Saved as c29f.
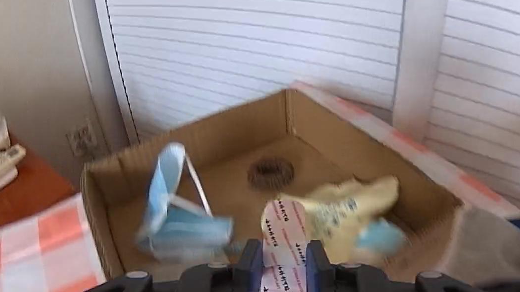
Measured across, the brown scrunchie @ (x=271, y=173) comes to 49 mm.
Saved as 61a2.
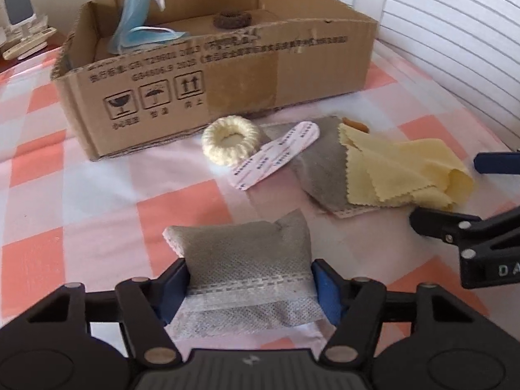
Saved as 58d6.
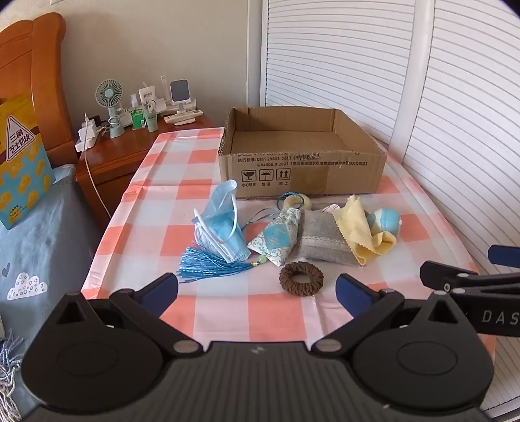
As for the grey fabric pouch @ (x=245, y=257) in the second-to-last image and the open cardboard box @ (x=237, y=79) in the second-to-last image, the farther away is the open cardboard box.
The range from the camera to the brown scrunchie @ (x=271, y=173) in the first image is 378 mm.
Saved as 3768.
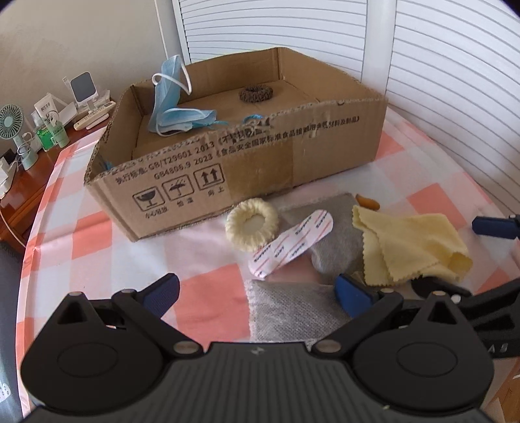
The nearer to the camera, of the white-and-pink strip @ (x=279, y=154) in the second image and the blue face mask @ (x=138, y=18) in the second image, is the white-and-pink strip.
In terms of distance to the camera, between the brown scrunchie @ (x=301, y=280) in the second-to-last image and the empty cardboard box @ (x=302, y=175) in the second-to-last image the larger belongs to the empty cardboard box.
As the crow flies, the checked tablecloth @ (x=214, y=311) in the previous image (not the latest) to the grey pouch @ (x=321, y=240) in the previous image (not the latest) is 148 mm.
